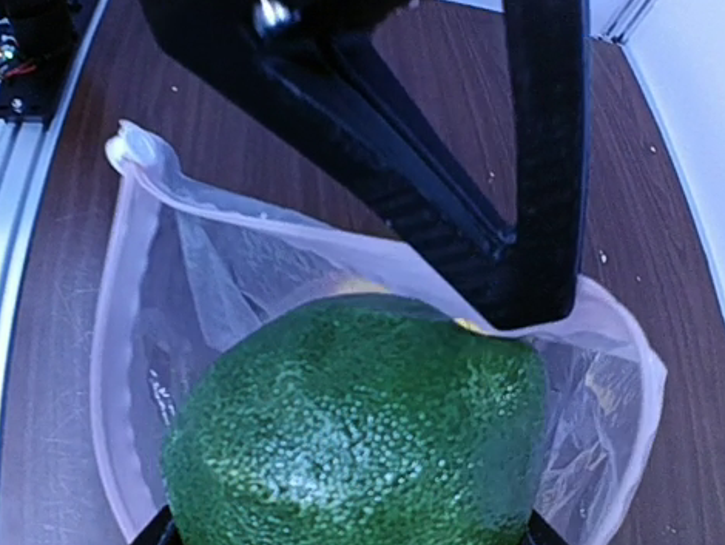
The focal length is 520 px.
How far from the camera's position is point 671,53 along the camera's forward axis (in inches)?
24.00

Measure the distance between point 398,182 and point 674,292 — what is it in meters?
0.54

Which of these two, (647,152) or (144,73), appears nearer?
(144,73)

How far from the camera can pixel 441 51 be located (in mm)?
559

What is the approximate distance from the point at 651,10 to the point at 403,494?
83.0 centimetres

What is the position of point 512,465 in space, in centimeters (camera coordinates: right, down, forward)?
(2.4, 3.1, 7.8)

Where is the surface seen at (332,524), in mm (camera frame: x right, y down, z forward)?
(-4, 35, 67)

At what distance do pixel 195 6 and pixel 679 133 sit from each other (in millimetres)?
722

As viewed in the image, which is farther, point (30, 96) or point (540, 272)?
point (30, 96)

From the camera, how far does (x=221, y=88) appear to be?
0.07m

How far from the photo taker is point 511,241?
7.9cm

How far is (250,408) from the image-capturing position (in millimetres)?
74

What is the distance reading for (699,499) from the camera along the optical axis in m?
0.41

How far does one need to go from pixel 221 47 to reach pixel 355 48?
3.2 centimetres

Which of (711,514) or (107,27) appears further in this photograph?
(107,27)

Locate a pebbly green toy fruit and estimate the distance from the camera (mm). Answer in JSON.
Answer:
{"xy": [358, 473], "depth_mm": 69}

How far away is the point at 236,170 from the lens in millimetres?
433

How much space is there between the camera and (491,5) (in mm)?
626
